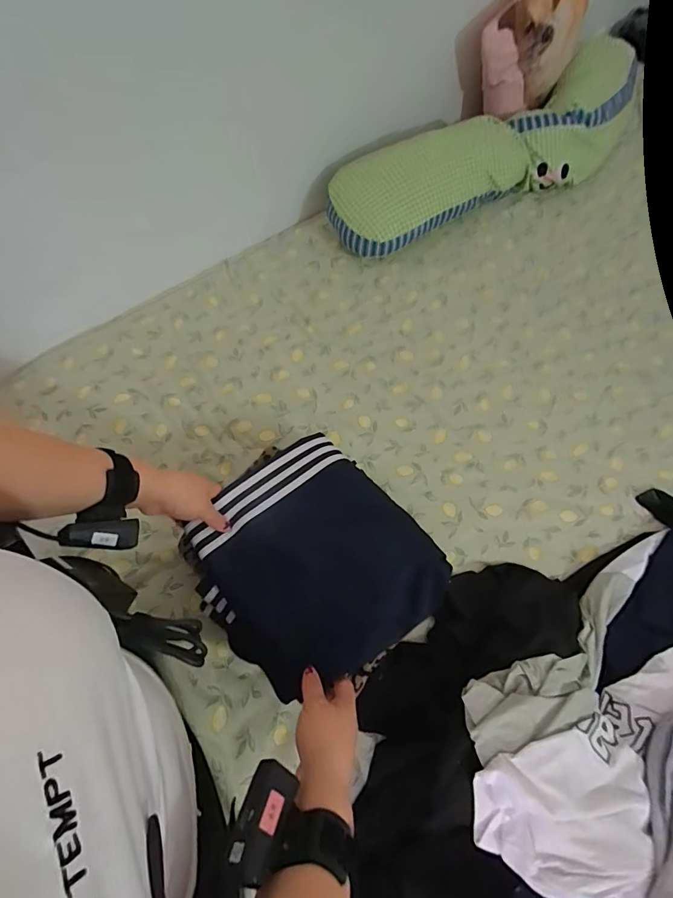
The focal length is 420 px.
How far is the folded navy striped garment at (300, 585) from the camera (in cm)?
54.0
